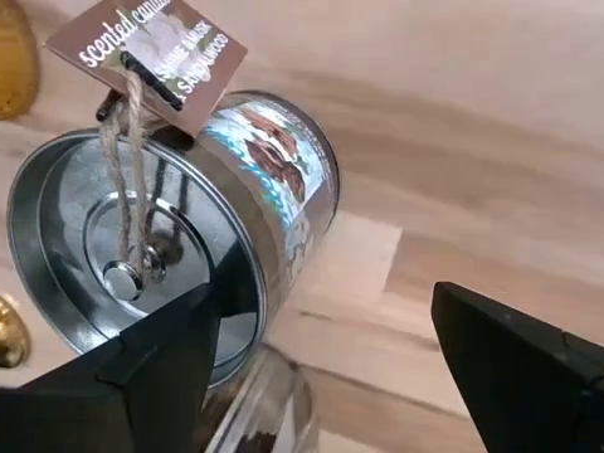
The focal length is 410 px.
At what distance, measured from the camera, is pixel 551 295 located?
163mm

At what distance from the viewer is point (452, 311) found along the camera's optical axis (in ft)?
0.312

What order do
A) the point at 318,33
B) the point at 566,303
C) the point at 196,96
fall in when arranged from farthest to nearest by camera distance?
the point at 566,303 → the point at 318,33 → the point at 196,96

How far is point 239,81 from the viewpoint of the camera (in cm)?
15.1

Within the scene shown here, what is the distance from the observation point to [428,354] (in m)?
0.183

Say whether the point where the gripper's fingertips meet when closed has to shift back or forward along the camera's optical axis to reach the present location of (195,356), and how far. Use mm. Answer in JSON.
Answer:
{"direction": "back", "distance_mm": 26}

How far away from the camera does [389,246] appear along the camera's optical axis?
167mm

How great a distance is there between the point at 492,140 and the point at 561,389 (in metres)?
0.103

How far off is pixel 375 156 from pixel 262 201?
2.49 inches

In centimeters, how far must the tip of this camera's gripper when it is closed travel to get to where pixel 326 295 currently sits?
7.2

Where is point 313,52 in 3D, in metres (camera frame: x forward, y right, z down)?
(0.144, 0.004, -0.062)

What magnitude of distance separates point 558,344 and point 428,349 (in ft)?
0.388

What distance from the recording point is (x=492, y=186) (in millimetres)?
151

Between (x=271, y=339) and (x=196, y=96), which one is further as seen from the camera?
(x=271, y=339)

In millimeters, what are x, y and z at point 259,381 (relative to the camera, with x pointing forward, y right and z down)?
(202, -21, 78)

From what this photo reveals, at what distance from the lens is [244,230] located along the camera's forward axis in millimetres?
98

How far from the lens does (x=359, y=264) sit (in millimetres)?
172

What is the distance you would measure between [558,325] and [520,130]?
0.084m

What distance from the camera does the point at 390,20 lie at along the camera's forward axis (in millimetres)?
136

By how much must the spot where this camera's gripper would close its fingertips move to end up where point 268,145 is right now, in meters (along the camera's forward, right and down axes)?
(0.013, -0.019, -0.043)

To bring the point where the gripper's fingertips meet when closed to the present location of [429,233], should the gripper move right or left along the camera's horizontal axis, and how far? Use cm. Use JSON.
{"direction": "right", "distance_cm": 4.2}

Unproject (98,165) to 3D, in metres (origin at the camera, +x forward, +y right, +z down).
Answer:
(0.103, -0.053, -0.016)

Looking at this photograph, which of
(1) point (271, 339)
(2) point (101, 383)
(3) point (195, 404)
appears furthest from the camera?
(1) point (271, 339)

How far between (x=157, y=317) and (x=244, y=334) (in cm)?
3.7

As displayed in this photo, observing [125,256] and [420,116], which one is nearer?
[125,256]

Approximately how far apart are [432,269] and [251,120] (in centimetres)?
9.5

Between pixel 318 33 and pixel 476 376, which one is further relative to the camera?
pixel 318 33
